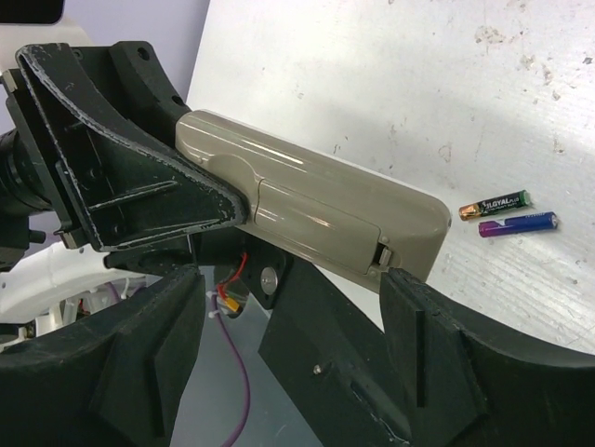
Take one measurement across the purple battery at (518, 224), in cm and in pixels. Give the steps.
Actual span ≈ 4.4 cm
Opposite edges: (479, 230), (557, 219)
Apparent span = √((557 − 479)² + (230 − 219)²) = 79 px
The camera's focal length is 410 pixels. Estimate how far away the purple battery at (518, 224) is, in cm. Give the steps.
Distance = focal length × actual span ÷ apparent span = 410 × 4.4 ÷ 79 = 22.8 cm
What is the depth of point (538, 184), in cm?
23.8
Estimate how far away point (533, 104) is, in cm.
24.3
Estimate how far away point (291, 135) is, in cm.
43.0
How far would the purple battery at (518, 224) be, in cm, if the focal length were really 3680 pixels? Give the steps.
Distance = focal length × actual span ÷ apparent span = 3680 × 4.4 ÷ 79 = 205.0 cm
